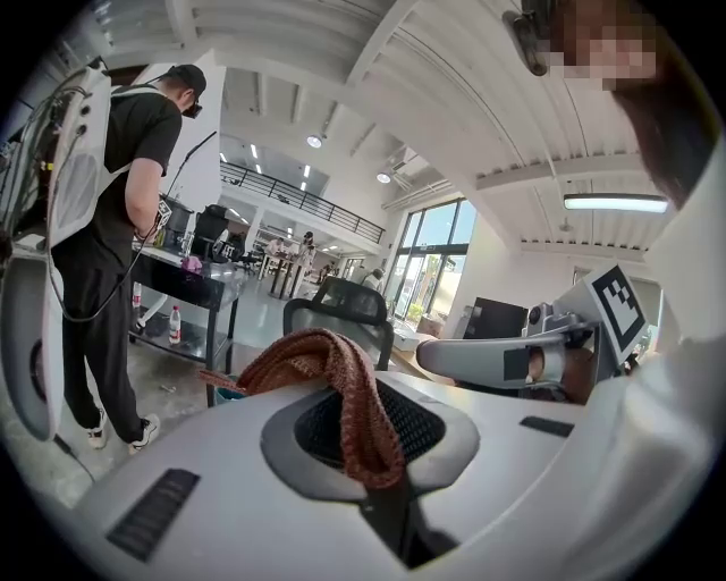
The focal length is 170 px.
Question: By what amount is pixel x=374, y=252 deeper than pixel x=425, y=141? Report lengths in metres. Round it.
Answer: About 5.8 metres.

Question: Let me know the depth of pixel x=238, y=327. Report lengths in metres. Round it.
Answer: About 1.4 metres.

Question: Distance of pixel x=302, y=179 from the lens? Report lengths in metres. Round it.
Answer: About 5.7 metres.

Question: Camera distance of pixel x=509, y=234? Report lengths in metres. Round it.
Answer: About 2.4 metres.

